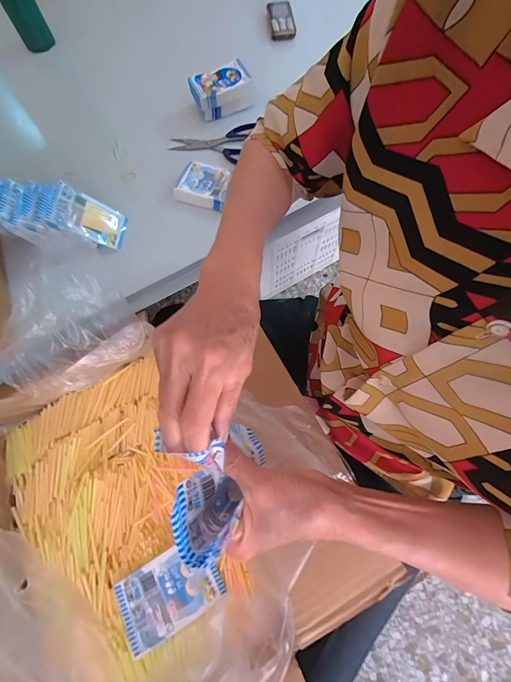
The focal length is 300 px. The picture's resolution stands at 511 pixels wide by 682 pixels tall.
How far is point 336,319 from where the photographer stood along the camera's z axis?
1.238 ft

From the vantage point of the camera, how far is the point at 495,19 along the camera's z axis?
0.149 metres

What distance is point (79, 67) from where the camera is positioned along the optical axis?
93.1 centimetres

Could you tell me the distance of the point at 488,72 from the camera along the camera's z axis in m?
0.160

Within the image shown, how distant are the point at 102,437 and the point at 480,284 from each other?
44.6 centimetres

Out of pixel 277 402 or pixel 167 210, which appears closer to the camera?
pixel 277 402

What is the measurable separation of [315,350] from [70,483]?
1.316 feet

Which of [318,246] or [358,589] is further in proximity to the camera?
[318,246]

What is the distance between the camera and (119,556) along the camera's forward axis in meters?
0.353

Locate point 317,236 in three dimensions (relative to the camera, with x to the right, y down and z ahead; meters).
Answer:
(0.216, -0.361, 1.037)

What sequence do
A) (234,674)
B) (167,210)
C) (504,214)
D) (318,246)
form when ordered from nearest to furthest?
1. (504,214)
2. (234,674)
3. (167,210)
4. (318,246)

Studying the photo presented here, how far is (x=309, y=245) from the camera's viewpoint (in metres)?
1.055

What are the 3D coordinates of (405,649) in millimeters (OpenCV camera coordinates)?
(407, 834, 808)

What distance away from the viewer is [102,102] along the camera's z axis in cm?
110.9

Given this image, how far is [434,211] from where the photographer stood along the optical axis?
0.200m

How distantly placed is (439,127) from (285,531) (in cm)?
29.2

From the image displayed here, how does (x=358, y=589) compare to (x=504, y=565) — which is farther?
(x=358, y=589)

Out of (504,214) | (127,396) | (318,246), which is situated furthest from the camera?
(318,246)

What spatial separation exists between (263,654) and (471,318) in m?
0.337

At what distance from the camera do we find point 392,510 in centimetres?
24.8

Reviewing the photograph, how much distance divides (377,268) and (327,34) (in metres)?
1.599

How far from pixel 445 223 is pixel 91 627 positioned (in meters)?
0.430

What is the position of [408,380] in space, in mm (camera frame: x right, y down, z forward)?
(121, 31, 237)
